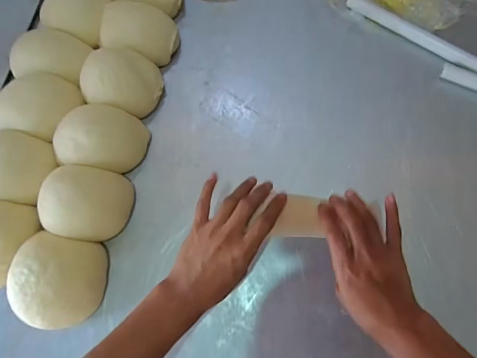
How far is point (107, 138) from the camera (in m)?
0.450
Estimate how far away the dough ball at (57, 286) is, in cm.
42.8
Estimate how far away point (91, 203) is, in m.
0.423
